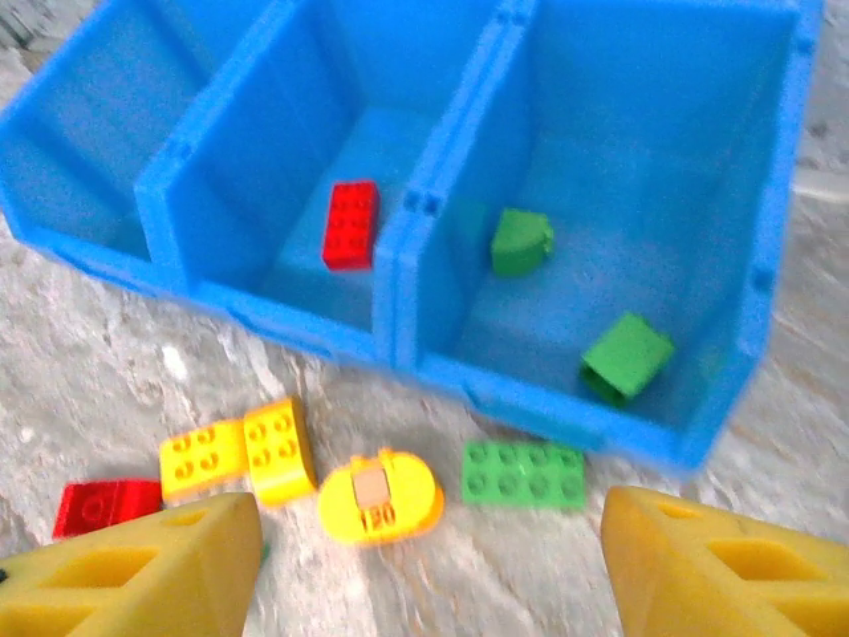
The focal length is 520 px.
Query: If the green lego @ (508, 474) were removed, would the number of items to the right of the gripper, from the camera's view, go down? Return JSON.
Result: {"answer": "yes"}
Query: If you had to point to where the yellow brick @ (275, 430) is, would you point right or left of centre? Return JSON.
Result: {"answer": "left"}
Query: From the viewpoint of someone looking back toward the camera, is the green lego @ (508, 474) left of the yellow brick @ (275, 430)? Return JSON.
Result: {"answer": "yes"}
